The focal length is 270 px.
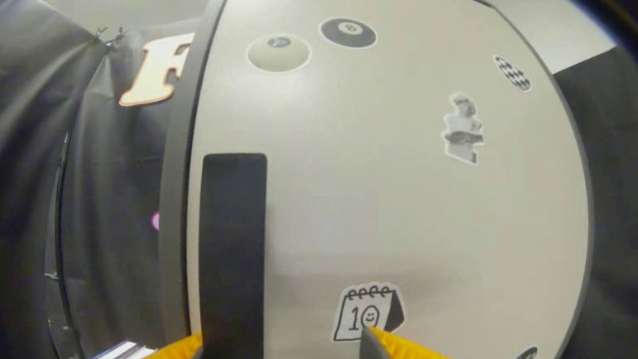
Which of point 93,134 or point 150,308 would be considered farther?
point 93,134

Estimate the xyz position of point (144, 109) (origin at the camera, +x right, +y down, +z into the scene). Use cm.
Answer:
(-45.9, -24.4, 60.9)

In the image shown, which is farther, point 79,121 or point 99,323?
point 79,121

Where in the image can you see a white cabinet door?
(386, 216)

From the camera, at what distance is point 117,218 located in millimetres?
538

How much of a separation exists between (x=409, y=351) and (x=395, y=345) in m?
0.011

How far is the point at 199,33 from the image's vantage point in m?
0.177

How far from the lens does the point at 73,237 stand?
0.496 m

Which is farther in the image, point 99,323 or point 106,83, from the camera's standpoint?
point 106,83

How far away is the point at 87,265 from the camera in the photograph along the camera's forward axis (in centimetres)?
48.8

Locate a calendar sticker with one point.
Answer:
[367, 313]

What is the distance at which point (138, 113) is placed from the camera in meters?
0.606

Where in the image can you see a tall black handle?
(233,274)

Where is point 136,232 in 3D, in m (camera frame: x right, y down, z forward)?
(-0.436, 0.129, 0.534)

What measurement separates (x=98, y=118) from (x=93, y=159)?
0.155 meters

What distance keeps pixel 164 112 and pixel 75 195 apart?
36.7cm

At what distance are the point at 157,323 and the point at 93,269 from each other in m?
0.251

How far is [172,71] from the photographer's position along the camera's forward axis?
63.2cm

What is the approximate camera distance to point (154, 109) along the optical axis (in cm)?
60.9

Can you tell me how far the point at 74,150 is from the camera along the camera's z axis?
0.558 meters
